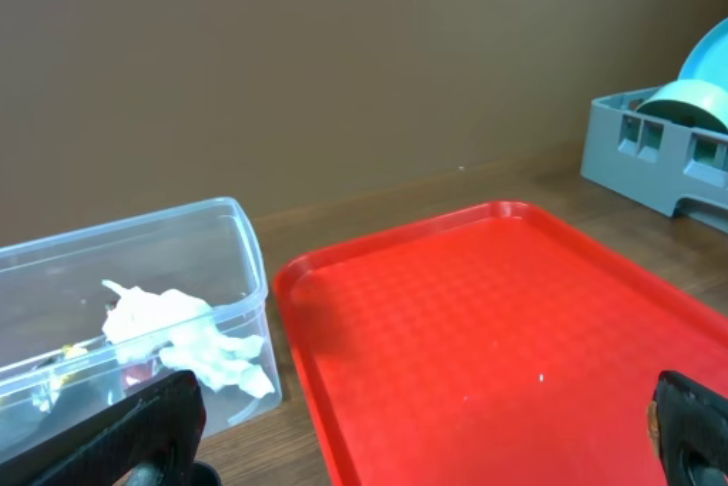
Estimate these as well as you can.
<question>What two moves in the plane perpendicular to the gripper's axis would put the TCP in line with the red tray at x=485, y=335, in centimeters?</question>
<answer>right: 4.3cm, then down: 16.5cm</answer>
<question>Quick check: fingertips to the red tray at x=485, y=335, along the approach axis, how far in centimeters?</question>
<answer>22.4cm</answer>
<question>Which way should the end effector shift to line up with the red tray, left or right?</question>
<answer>right</answer>
